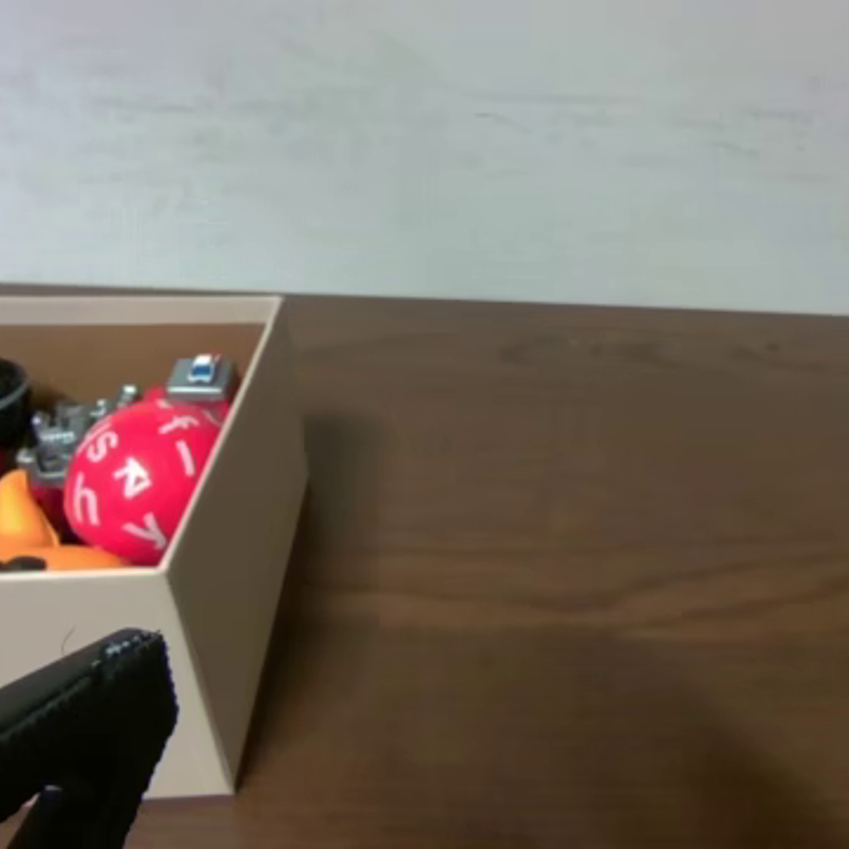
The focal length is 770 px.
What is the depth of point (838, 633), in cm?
32.5
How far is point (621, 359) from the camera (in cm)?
53.5
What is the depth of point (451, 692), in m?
0.292
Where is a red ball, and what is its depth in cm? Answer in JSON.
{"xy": [145, 449], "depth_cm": 27.4}
